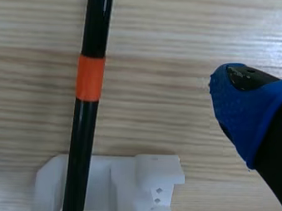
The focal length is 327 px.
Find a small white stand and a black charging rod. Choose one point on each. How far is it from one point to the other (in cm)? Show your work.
Small white stand: at (152, 196), depth ~ 18.6 cm
Black charging rod: at (96, 14), depth ~ 15.1 cm
Difference in the image plane ~ 10.4 cm
Depth difference = 18.6 - 15.1 = 3.5 cm
Straight-line distance = sqrt(difference in the image plane**2 + depth difference**2) = sqrt(10.4**2 + 3.5**2) = 11.0 cm
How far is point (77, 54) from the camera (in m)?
0.182
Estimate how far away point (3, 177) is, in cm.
20.9
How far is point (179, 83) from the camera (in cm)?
19.3
